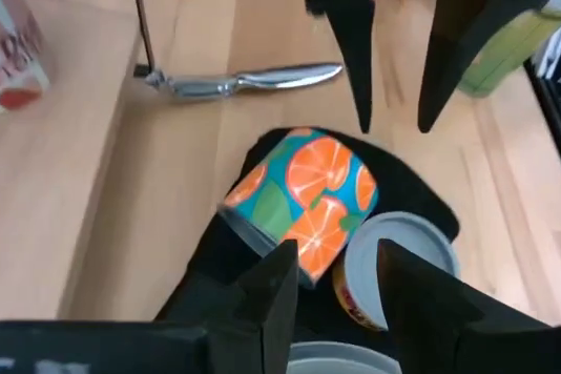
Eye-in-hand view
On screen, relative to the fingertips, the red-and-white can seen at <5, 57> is higher.
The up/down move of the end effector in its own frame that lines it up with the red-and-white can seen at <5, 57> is 6 cm up.
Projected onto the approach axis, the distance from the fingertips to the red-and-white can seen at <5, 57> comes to 6 cm.
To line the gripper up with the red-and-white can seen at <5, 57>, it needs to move 14 cm left.
